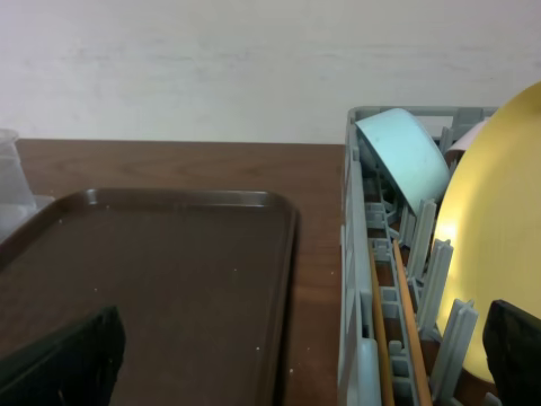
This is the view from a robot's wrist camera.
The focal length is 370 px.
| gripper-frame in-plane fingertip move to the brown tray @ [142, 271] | 150 millimeters to the left, then 137 millimeters down |
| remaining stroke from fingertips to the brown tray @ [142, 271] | 220 millimeters |
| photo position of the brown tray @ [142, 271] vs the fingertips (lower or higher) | higher |
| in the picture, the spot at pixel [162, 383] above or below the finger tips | below |
